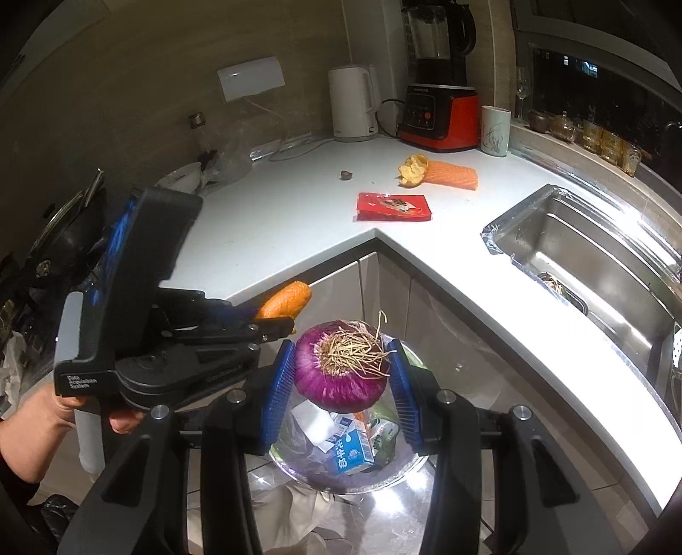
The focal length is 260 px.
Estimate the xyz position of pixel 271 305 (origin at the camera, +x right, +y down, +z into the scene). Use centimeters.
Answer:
(-5.6, 2.0, 20.9)

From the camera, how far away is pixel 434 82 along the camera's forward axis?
51.4cm

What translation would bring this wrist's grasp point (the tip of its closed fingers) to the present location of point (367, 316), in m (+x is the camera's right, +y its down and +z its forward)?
(0.053, 0.035, 0.397)

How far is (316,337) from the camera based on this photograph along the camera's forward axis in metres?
0.118

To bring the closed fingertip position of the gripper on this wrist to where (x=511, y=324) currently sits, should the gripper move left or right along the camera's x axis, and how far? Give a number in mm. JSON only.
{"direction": "right", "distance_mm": 181}

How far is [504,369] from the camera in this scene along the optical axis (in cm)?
26.5

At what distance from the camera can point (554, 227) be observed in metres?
0.492

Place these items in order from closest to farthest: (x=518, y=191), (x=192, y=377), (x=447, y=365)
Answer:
(x=192, y=377) < (x=447, y=365) < (x=518, y=191)

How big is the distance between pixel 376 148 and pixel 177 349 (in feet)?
2.359

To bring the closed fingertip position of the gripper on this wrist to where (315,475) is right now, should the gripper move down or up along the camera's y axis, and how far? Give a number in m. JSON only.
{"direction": "down", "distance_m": 0.229}

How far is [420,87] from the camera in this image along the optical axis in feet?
1.793

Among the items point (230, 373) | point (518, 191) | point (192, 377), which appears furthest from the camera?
point (518, 191)

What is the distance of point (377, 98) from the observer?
2.048ft

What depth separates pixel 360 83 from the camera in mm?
615

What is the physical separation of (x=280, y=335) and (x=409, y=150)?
2.087 ft

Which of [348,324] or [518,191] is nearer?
[348,324]

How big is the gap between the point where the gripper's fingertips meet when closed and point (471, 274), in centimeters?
23.1

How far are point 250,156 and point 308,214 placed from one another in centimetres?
41.2

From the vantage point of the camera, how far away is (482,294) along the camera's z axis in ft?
0.877

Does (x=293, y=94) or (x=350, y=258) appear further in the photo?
(x=293, y=94)

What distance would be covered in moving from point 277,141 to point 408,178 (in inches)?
20.18

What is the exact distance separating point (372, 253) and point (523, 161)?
0.570 m

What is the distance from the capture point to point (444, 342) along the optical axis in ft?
1.214

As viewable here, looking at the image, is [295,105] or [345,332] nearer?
[345,332]

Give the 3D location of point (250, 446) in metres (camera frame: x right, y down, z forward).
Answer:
(-0.026, 0.047, 0.062)

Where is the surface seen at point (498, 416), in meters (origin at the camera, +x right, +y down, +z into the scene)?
(0.051, 0.044, 0.066)

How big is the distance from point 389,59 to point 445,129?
0.302 m
